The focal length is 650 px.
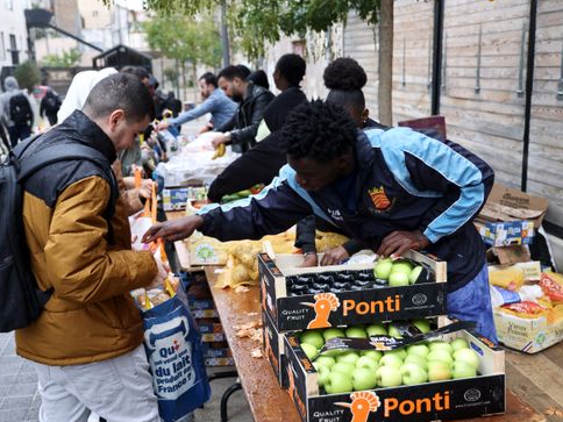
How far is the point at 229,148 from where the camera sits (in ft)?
30.4

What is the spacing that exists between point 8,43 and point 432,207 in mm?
39224

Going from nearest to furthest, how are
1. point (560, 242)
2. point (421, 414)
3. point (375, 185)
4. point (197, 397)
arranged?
point (421, 414) → point (375, 185) → point (197, 397) → point (560, 242)

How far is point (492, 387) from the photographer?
2127 mm

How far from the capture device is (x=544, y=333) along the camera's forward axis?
438 centimetres

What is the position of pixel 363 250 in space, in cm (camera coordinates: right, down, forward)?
(40, 19, 317)

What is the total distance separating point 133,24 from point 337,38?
64.9 m

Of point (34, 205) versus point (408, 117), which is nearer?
point (34, 205)

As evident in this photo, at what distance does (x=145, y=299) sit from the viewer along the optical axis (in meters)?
3.00

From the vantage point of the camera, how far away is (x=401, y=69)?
352 inches

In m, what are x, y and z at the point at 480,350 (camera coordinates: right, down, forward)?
(0.68, 0.47, 2.21)

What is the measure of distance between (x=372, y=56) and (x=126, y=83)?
7.69m

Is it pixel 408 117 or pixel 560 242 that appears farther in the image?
pixel 408 117

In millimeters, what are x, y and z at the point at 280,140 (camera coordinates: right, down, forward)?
(-2, -279, 2536)

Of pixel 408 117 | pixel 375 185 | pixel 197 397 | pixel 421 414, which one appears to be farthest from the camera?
pixel 408 117

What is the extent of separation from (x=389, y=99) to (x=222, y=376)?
2666 mm

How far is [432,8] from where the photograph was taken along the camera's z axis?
25.5 ft

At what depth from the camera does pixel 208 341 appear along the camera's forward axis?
15.7 feet

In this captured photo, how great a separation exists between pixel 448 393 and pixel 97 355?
135 cm

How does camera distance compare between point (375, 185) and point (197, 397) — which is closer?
point (375, 185)

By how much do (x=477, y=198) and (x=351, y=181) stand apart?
1.64ft

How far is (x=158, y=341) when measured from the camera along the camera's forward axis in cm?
291

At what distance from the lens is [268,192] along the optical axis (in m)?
3.03
